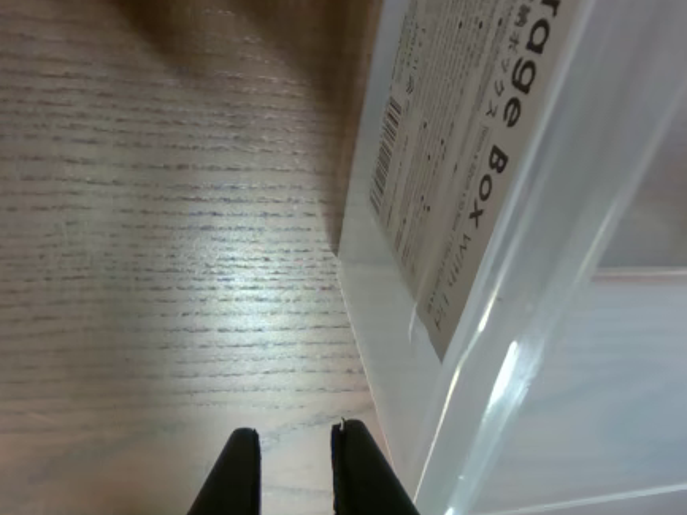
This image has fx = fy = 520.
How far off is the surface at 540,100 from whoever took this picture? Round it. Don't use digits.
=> seven centimetres
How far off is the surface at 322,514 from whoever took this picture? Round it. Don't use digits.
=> twenty-six centimetres
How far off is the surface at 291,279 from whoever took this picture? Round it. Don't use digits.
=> seventeen centimetres
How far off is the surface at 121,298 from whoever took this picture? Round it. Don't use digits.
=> sixteen centimetres
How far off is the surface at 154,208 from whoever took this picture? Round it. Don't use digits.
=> fourteen centimetres
